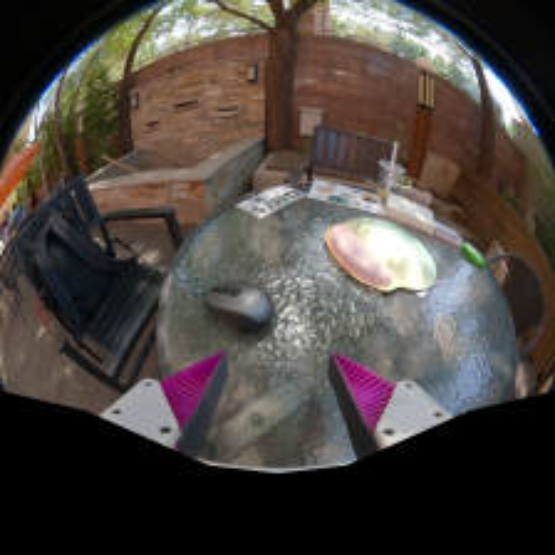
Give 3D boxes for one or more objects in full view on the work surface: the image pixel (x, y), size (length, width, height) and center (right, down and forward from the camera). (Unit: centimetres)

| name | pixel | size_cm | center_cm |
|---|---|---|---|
| black computer mouse | [246, 308] | [8.4, 5.1, 3.6] | [-4.8, 3.8, 26.7] |

